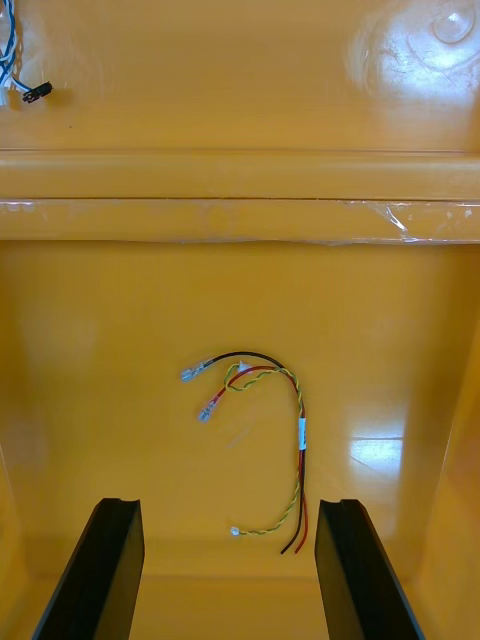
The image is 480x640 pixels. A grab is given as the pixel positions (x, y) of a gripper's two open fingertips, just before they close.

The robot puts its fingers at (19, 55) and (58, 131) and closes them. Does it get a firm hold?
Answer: Yes

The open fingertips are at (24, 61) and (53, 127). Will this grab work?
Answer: Yes

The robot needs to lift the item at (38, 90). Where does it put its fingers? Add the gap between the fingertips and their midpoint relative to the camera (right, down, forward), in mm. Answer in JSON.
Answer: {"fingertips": [[25, 61], [53, 126]], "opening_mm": 29, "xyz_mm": [-92, -108, 188]}

